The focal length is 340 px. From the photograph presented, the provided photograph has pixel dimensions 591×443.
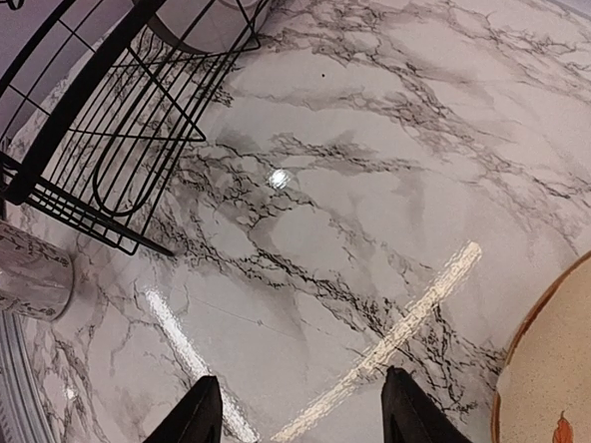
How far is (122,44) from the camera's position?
0.17 m

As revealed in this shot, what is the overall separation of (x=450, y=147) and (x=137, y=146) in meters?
0.33

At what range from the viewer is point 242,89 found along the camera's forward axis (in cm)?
33.3

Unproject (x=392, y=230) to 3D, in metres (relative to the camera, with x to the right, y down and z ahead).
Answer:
(0.065, 0.006, 0.223)

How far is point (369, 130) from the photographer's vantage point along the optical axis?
260 millimetres

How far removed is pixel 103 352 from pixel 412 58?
39.0cm

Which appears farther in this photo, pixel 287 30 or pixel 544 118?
pixel 287 30

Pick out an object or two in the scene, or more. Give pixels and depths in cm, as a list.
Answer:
- small tan speckled plate [572,380]: 13.6 cm

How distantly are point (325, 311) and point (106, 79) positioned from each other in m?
0.53

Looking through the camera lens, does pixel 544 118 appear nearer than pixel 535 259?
No

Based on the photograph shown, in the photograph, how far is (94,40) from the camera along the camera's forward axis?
666mm

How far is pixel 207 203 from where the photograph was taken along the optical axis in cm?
28.9

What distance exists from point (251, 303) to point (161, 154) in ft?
0.64

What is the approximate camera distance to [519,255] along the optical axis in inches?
7.29

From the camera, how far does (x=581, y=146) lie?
191mm

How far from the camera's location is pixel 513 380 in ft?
0.47

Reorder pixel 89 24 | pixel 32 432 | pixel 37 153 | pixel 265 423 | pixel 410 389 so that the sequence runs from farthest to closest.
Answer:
pixel 89 24 > pixel 32 432 > pixel 265 423 > pixel 37 153 > pixel 410 389

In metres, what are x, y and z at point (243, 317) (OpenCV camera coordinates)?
(-0.037, 0.068, 0.236)
